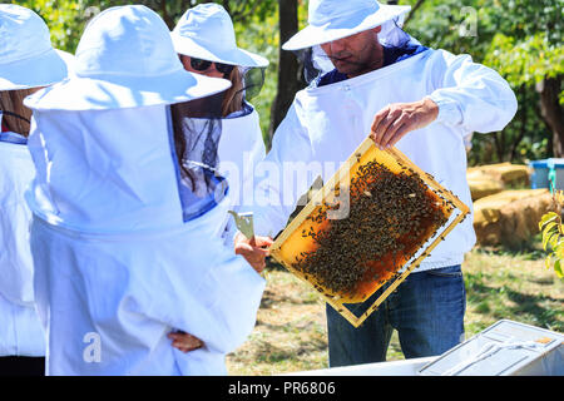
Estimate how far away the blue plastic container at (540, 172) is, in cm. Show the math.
Edges: (539, 159), (539, 188)
Actual span ≈ 36.5 cm
Span in pixels = 188 - 159 = 29 px
Focal length ≈ 670 px
Depth = focal length * actual span / span in pixels = 670 * 36.5 / 29 = 843.3 cm
